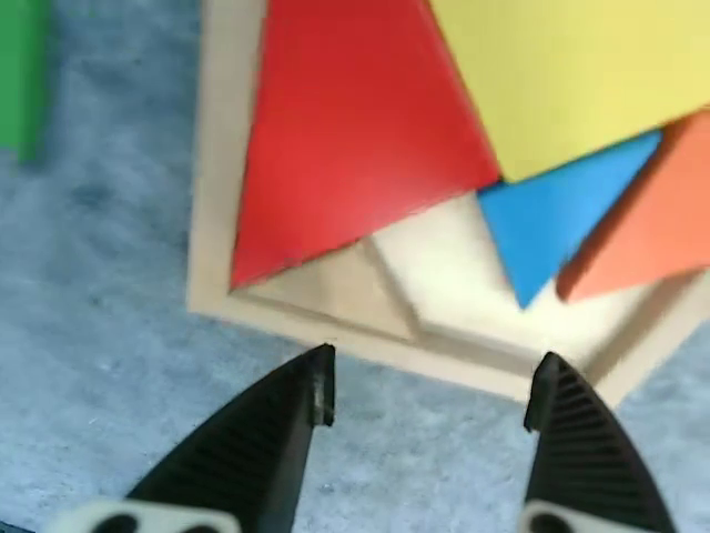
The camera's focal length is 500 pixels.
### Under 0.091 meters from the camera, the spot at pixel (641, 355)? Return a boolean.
false

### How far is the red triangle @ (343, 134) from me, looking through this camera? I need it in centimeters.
9.7

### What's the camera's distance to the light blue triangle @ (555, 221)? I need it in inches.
4.1

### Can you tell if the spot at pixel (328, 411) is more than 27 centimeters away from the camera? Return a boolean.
false

